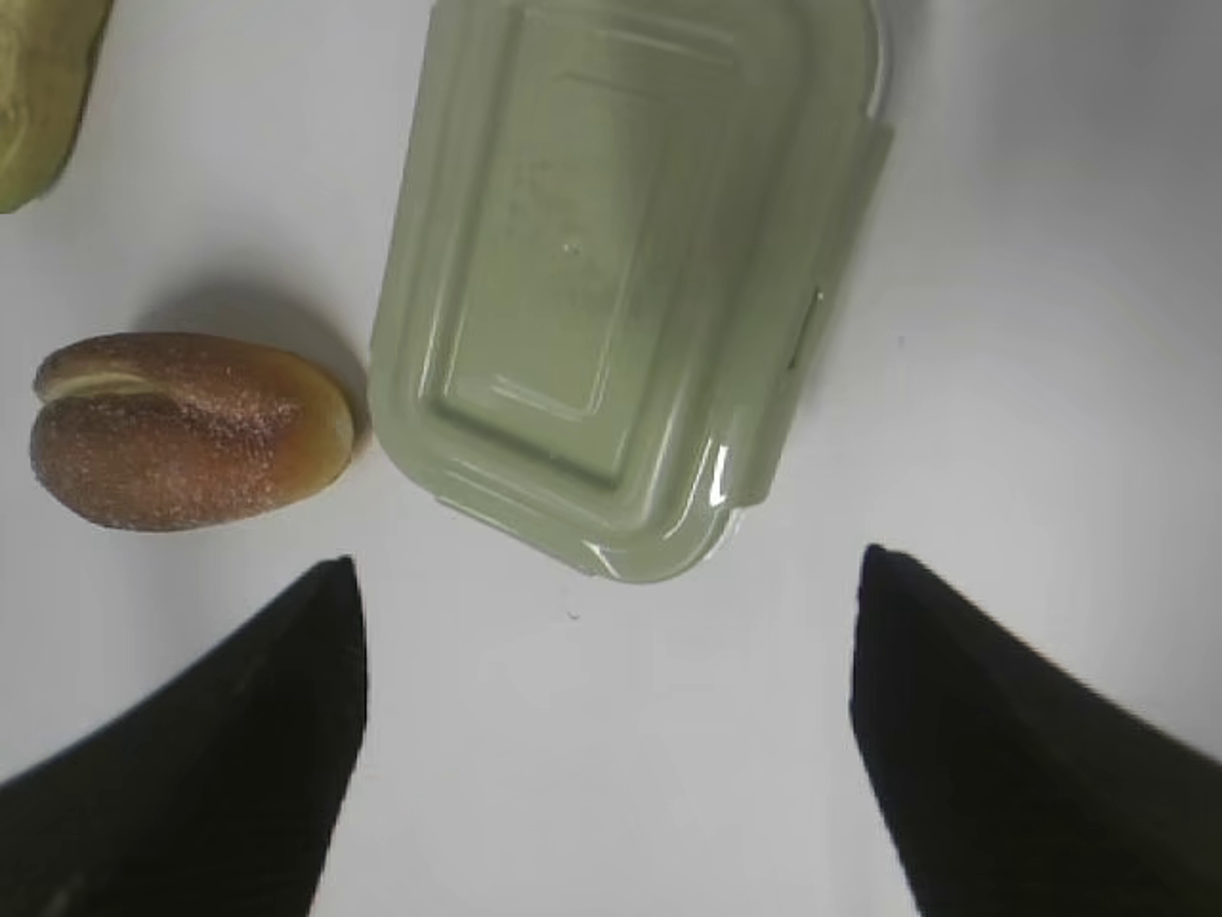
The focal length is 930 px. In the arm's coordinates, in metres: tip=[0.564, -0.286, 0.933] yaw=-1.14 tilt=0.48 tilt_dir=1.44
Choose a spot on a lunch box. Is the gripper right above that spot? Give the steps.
Lunch box: pixel (621, 268)
Going straight down, the gripper lands at: (763, 473)
Gap right in the image ≈ -0.030 m
Gap up in the image ≈ 0.043 m
Image right, in the arm's axes = (cos(yaw), sin(yaw)) = (cos(-1.14), sin(-1.14)) = (0.418, -0.909)
Image up, in the arm's axes = (-sin(yaw), cos(yaw)) = (0.909, 0.418)
Move = gap right · image right + gap up · image up = -0.030 · (0.418, -0.909) + 0.043 · (0.909, 0.418) = (0.027, 0.045) m
Target = tip + move = (0.564, -0.286) + (0.027, 0.045) = (0.591, -0.241) m
Length of the move = √(0.027² + 0.045²) = 0.052 m
Lined up (within 0.02 m)? 0.052 ≥ 0.02, so no
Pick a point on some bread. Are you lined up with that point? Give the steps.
Bread: pixel (182, 430)
Going straight down, the gripper lands at: (763, 473)
Gap right in the image ≈ -0.173 m
Gap up in the image ≈ -0.004 m
Image right, in the arm's axes = (cos(yaw), sin(yaw)) = (cos(-1.14), sin(-1.14)) = (0.418, -0.909)
Image up, in the arm's axes = (-sin(yaw), cos(yaw)) = (0.909, 0.418)
Move = gap right · image right + gap up · image up = -0.173 · (0.418, -0.909) + (-0.004) · (0.909, 0.418) = (-0.076, 0.156) m
Target = tip + move = (0.564, -0.286) + (-0.076, 0.156) = (0.488, -0.130) m
Length of the move = √((-0.076)² + 0.156²) = 0.174 m
Lined up (within 0.02 m)? 0.174 ≥ 0.02, so no
